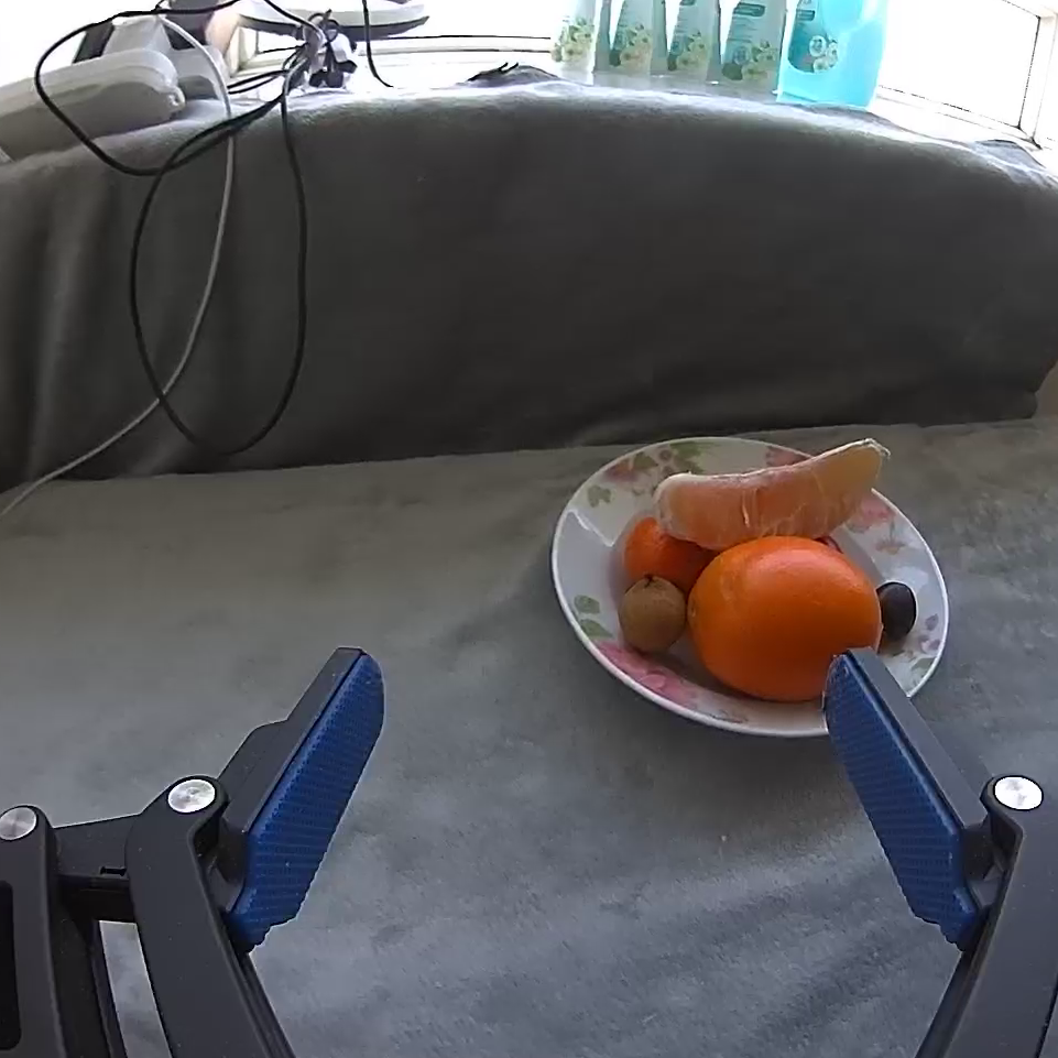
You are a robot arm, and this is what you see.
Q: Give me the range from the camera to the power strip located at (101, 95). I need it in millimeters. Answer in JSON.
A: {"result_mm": 240}
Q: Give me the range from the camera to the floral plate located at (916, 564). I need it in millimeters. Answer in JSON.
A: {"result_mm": 297}
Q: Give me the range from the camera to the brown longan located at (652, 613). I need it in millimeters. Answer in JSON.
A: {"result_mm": 251}
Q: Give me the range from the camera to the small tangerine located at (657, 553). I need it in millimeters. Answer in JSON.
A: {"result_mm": 277}
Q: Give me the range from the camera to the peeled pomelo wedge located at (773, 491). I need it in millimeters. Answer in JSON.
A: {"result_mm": 278}
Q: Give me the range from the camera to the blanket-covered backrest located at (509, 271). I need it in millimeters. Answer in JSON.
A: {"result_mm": 344}
